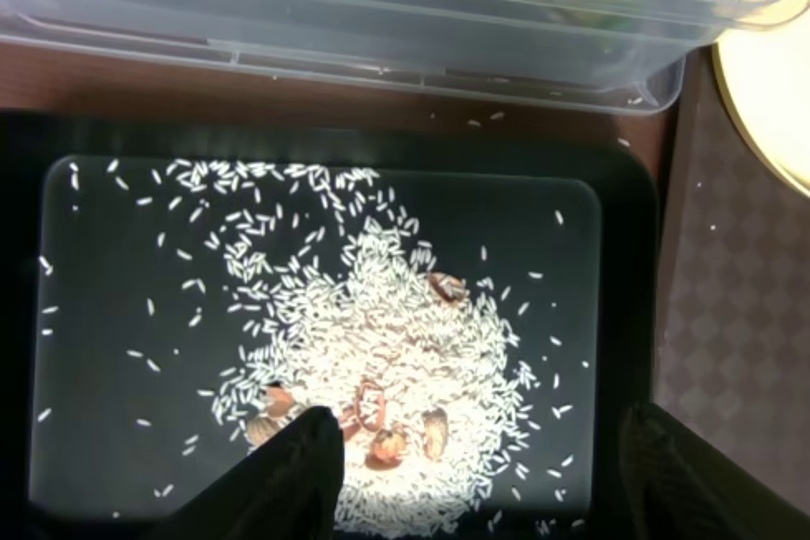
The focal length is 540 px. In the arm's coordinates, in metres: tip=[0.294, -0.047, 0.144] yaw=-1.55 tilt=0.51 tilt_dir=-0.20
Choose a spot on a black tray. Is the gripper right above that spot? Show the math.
Black tray: pixel (2, 149)
Where the gripper would land: (434, 329)
Offset right in the image ≈ -0.169 m
Offset up in the image ≈ 0.073 m
Image right, in the arm's axes = (cos(yaw), sin(yaw)) = (cos(-1.55), sin(-1.55)) = (0.021, -1.000)
Image up, in the arm's axes = (-sin(yaw), cos(yaw)) = (1.000, 0.021)
Move = offset right × image right + offset up × image up = -0.169 × (0.021, -1.000) + 0.073 × (1.000, 0.021) = (0.069, 0.171) m
New position = tip + move = (0.294, -0.047) + (0.069, 0.171) = (0.363, 0.124) m
Length of the move = √(0.069² + 0.171²) = 0.184 m
Lined up (within 0.02 m)? 0.184 ≥ 0.02, so no
